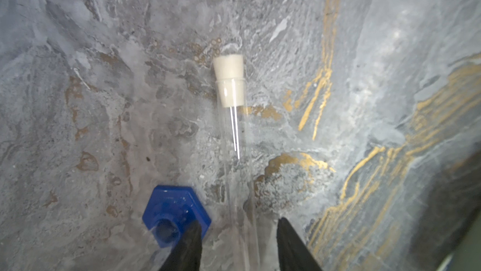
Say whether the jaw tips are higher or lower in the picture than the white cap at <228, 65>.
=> lower
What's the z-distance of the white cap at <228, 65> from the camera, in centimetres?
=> 9.4
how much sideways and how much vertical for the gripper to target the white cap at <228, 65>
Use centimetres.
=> left by 0.4 and up by 7.0
